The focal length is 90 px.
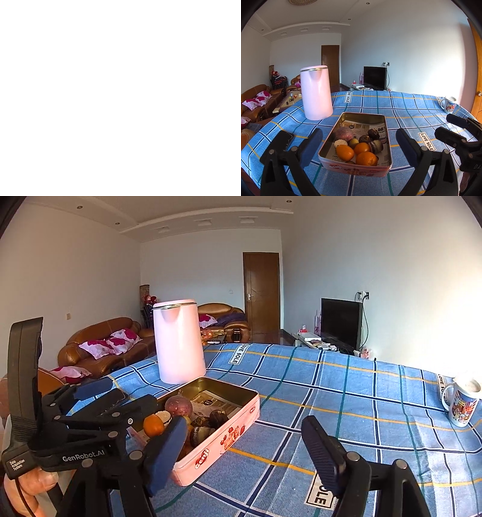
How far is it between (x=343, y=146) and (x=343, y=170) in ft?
0.180

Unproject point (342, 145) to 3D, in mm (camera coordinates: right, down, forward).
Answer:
(-35, 91, 181)

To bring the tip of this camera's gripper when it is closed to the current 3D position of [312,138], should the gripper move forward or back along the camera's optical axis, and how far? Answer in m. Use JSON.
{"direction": "back", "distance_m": 0.049}

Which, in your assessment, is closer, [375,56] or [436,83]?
[436,83]

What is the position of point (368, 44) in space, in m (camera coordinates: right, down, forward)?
(0.255, -1.560, 2.091)

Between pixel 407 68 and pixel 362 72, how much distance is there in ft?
4.950

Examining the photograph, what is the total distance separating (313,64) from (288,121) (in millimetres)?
4142

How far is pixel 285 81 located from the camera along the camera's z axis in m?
2.880

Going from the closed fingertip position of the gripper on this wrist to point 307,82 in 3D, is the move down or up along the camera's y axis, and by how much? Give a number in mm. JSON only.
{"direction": "up", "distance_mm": 111}

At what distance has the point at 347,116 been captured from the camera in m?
0.334

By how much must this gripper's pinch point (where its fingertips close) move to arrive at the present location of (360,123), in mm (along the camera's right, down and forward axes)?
(8, 42, 204)

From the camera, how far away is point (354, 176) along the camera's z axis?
0.493 ft

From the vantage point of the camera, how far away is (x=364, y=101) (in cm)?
47.9

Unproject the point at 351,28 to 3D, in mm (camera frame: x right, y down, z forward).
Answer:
(-264, -2797, 2626)

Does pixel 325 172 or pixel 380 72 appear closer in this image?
pixel 325 172

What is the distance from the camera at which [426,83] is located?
42.96 inches

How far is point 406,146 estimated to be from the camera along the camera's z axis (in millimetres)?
78

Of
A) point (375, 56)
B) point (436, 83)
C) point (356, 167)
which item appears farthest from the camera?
point (375, 56)

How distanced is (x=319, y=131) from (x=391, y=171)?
0.181 metres

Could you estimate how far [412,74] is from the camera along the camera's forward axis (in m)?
1.293

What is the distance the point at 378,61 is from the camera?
1924 millimetres

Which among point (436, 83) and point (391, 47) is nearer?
point (436, 83)

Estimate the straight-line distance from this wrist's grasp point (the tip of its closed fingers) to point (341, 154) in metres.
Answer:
0.082

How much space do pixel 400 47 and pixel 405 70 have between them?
0.430 m

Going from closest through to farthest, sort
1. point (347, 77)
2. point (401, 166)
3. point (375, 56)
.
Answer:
point (401, 166), point (375, 56), point (347, 77)

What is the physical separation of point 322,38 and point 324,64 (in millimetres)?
1323

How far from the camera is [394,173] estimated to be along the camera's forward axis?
0.495 ft
